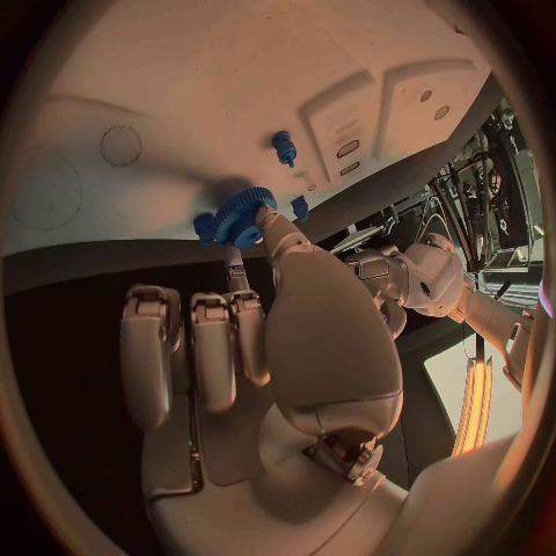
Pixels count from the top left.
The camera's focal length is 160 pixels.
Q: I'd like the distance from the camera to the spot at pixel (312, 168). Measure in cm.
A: Roughly 14.3 cm
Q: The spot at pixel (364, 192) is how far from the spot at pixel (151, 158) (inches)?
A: Roughly 12.9 in
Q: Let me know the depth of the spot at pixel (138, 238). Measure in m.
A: Roughly 0.116 m
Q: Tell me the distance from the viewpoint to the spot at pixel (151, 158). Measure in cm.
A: Roughly 6.3 cm
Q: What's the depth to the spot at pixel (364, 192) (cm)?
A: Roughly 26.0 cm
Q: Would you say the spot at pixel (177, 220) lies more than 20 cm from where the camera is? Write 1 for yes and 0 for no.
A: 0
